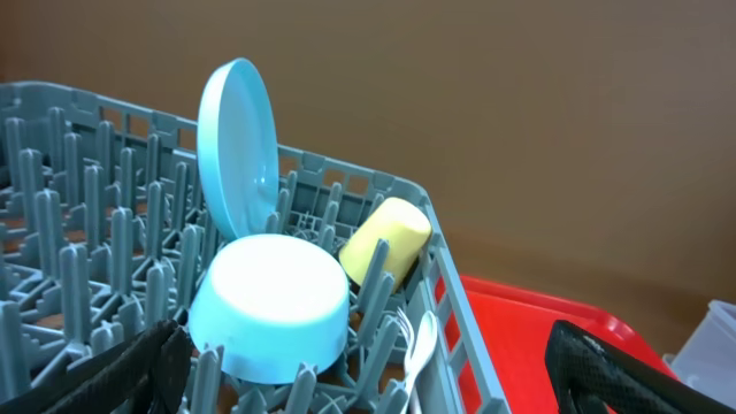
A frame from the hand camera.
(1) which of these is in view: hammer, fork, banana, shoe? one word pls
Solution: Fork
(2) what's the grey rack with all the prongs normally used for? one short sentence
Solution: It's normally used to hold dishes while they are washed or dried.
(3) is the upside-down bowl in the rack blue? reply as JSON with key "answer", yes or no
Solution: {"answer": "yes"}
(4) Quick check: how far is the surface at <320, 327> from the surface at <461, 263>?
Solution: 35.1 cm
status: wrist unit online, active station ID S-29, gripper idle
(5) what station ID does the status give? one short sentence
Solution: The active station ID is S-29.
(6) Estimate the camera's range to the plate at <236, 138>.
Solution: 38.2 cm
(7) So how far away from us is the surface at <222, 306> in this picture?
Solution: 23.0 cm
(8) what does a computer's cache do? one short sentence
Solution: It keeps frequently used data close at hand so it can be accessed faster.
